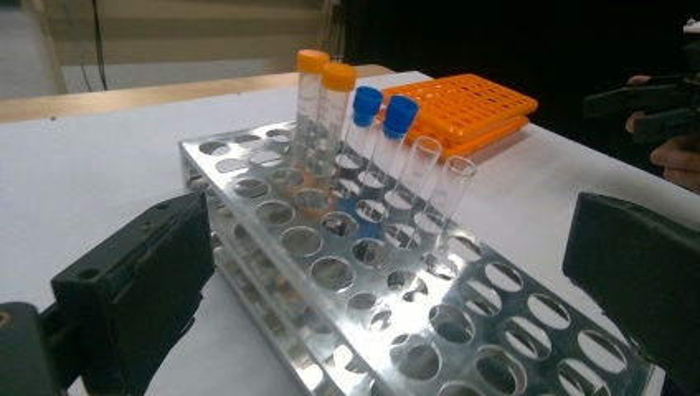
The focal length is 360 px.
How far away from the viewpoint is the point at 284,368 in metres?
0.19

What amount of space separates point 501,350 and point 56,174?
1.094 ft

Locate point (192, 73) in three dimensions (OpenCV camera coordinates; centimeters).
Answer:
(-70.0, -55.5, 158.6)

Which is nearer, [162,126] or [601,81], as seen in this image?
[162,126]

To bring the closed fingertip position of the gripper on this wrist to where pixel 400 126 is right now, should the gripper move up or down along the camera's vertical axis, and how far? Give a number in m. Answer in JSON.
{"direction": "up", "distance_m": 0.039}

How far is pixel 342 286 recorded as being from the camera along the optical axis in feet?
0.49

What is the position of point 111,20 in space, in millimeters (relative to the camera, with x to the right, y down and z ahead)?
(-860, -642, 1282)

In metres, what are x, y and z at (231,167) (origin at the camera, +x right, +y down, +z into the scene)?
(-0.068, -0.018, 0.206)

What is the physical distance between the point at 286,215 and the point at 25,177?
0.773 ft

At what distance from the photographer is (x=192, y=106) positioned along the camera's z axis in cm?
42.1

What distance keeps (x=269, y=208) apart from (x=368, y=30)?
1486 mm

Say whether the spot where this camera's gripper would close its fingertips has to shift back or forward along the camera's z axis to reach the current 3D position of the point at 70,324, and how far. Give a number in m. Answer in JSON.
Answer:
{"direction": "back", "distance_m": 0.056}

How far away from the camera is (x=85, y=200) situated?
26.4cm

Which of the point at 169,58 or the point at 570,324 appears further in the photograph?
the point at 169,58

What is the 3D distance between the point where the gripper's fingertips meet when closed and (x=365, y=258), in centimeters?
6.0

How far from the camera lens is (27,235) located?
23.0 centimetres

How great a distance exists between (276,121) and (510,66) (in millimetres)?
1006

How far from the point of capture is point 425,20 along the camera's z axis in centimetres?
137.1

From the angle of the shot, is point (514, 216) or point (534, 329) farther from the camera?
point (514, 216)

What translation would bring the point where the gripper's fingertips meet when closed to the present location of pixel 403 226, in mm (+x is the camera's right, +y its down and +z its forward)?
(19, 13, 80)

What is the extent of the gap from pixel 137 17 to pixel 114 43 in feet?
0.43

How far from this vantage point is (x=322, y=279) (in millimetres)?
151

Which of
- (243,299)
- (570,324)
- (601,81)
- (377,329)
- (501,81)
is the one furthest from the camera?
(501,81)

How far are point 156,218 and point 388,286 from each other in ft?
0.34

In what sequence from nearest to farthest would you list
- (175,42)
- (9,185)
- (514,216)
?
(9,185)
(514,216)
(175,42)

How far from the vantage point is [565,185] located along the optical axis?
0.43 meters

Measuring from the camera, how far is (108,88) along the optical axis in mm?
1402
